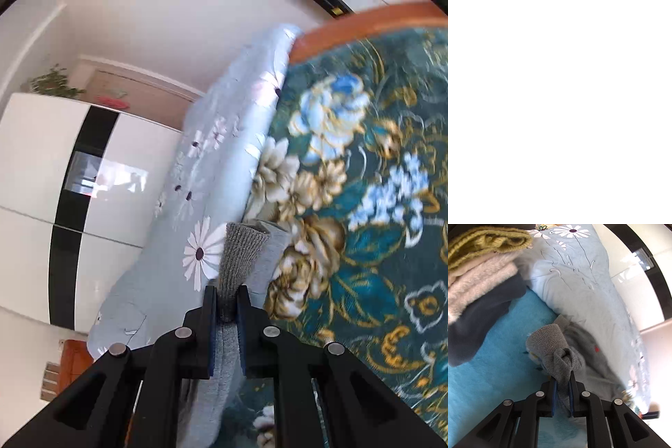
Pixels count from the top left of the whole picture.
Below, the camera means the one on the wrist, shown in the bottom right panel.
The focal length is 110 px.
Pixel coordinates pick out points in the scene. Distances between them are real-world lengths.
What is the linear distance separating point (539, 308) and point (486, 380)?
24.3cm

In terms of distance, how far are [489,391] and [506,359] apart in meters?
0.084

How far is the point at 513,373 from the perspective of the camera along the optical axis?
20.9cm

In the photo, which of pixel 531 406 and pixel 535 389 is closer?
pixel 531 406

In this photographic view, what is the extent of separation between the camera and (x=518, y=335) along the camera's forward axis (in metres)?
0.248

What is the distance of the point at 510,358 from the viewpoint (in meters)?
0.218

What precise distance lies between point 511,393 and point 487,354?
0.099 meters

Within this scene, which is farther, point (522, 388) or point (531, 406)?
point (522, 388)

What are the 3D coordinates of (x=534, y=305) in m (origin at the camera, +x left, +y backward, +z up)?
(0.075, -0.304, 0.093)

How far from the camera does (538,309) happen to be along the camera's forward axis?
30.5 cm

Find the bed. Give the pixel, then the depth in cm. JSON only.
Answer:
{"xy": [473, 379], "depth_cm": 15.1}

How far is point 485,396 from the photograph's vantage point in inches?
6.01

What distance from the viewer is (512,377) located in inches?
7.97

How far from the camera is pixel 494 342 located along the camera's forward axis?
208 mm

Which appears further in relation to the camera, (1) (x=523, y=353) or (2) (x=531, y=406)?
(1) (x=523, y=353)

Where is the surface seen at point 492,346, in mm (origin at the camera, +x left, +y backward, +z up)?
(151, -203, -21)

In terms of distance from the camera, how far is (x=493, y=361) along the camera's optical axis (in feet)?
0.634
